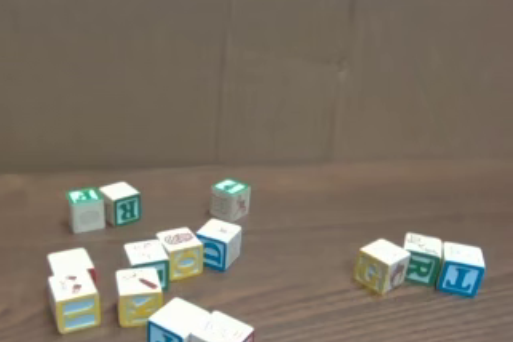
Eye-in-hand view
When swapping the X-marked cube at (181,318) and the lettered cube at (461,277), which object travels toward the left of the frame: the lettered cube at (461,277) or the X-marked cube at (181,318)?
the lettered cube
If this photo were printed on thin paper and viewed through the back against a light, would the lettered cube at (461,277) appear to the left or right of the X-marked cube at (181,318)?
left
